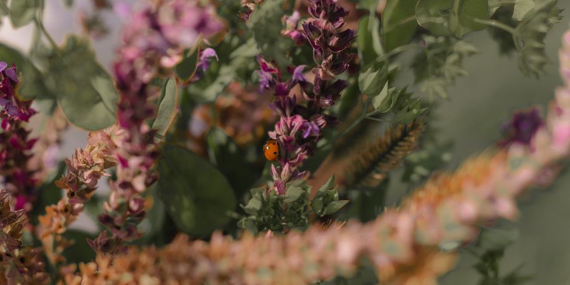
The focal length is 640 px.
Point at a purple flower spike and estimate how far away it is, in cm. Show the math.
Pixel: (522, 127)
Opposite edges: (500, 145), (539, 113)
Apparent span = √((539 − 500)² + (145 − 113)²) = 50 px
True span ≈ 2.1 cm
Distance = focal length × true span ÷ apparent span = 640 × 2.1 ÷ 50 = 26.9 cm
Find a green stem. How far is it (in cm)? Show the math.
Pixel: (496, 25)
Opposite edges: (473, 19), (516, 31)
Apparent span = √((516 − 473)² + (31 − 19)²) = 45 px
True span ≈ 1.4 cm
Distance = focal length × true span ÷ apparent span = 640 × 1.4 ÷ 45 = 19.9 cm
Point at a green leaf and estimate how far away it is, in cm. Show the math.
Pixel: (82, 86)
Opposite edges: (64, 46), (101, 128)
Apparent span = √((101 − 64)² + (128 − 46)²) = 90 px
True span ≈ 2.9 cm
Distance = focal length × true span ÷ apparent span = 640 × 2.9 ÷ 90 = 20.6 cm
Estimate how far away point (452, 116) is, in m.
0.28
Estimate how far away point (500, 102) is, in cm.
27.4
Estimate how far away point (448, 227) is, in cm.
15.3
